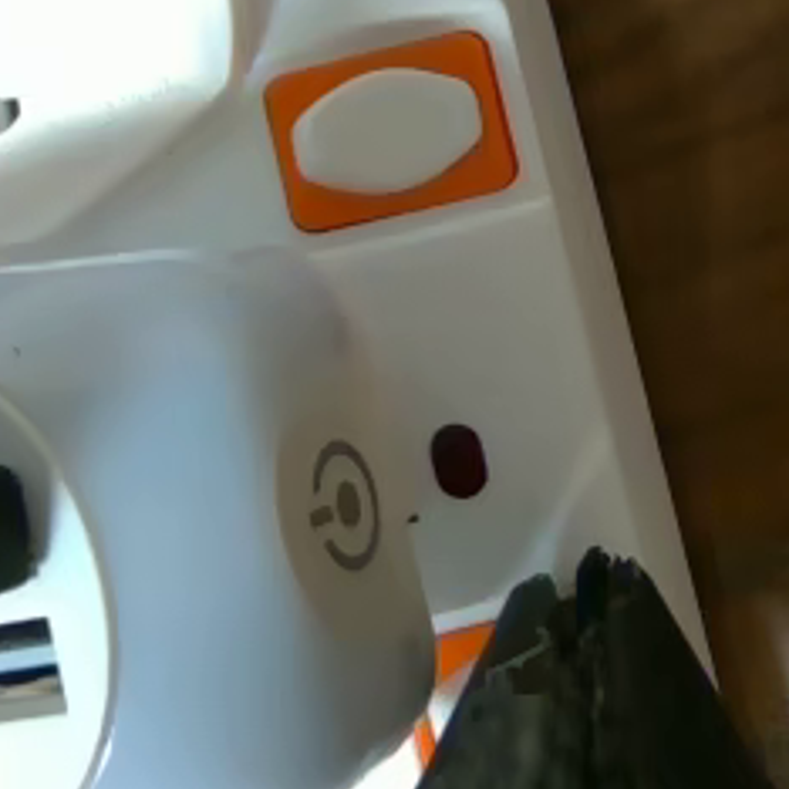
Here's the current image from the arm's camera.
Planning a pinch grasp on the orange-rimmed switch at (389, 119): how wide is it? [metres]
0.015m.
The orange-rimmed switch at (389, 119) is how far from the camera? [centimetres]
10.3cm.
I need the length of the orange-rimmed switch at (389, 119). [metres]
0.022m.
